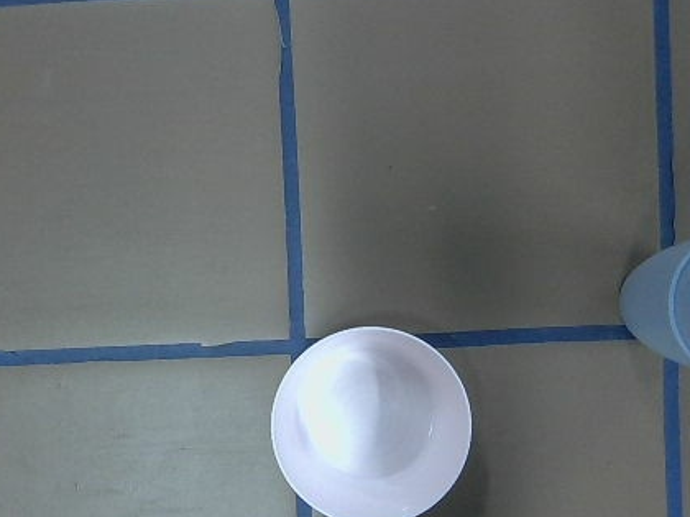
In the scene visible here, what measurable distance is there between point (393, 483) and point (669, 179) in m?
0.257

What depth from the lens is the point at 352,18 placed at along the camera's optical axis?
493 mm

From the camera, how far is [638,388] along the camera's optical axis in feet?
1.609

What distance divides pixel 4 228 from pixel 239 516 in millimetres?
240

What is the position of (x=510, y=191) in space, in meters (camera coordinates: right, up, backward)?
(0.104, 0.042, -0.492)

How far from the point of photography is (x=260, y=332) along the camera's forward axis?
49.0 centimetres

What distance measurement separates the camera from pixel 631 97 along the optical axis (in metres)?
0.493

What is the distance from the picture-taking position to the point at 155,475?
485 mm

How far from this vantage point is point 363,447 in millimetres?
484

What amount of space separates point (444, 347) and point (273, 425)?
4.73 inches

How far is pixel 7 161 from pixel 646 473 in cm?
45.5

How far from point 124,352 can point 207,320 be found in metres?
0.058

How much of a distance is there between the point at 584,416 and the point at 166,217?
0.294 m

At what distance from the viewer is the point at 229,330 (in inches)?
19.30

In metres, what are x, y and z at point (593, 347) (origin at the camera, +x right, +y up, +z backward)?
(0.157, -0.056, -0.490)

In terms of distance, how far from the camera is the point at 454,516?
487mm

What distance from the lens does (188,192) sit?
49.1 centimetres

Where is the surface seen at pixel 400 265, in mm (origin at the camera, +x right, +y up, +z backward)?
(35, -4, -492)
